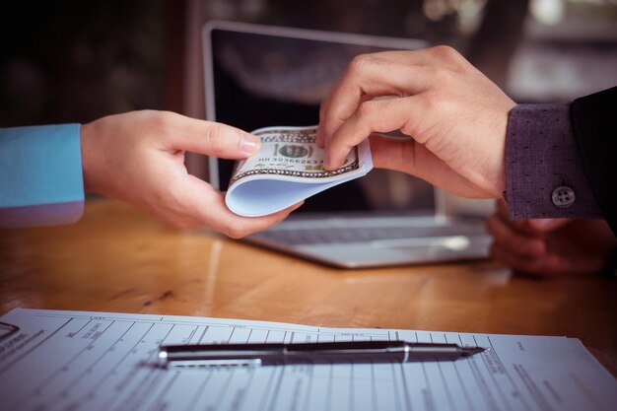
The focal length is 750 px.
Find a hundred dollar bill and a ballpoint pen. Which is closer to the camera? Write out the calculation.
Hundred dollar bill: pixel (288, 171), depth: about 43.7 cm
Ballpoint pen: pixel (309, 353), depth: about 35.6 cm
Depths: 35.6 < 43.7
Closer: ballpoint pen
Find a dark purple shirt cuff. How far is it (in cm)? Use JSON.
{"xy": [545, 166], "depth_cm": 43.4}
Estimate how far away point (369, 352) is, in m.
0.359
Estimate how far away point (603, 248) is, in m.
0.538
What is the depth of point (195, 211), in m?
0.444
